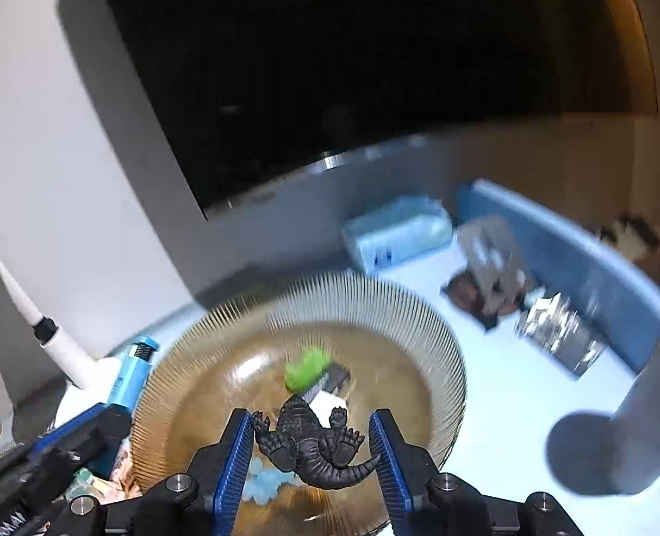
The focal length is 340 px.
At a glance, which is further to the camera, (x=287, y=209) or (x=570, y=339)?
(x=287, y=209)

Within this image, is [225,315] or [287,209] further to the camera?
[287,209]

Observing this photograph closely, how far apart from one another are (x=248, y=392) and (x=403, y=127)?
327mm

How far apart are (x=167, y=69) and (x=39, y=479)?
0.320 m

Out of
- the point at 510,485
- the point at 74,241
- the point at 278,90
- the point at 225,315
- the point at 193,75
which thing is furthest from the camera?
the point at 74,241

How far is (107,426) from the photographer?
0.122m

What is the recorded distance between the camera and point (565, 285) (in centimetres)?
30.1

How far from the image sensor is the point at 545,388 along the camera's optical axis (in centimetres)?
23.9

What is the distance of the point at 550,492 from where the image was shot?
0.165m

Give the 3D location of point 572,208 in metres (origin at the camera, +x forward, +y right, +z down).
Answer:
(0.617, 0.553, -0.165)

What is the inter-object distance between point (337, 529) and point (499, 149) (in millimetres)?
579

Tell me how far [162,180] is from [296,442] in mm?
381

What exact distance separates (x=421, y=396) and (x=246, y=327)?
19.3 centimetres

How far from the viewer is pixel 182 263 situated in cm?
44.2

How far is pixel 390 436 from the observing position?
0.302ft

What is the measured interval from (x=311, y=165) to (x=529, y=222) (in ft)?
0.813

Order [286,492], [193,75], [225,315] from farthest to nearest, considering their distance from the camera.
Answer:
[225,315]
[193,75]
[286,492]

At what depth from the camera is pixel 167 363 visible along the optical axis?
28.5 centimetres

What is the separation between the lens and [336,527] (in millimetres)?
178

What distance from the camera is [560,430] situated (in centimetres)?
20.3

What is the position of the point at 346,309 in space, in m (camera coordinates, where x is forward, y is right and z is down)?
(0.344, 0.017, 0.043)

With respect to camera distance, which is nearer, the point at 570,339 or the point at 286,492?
the point at 286,492

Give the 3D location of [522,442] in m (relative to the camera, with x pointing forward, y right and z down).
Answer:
(0.207, 0.157, 0.129)
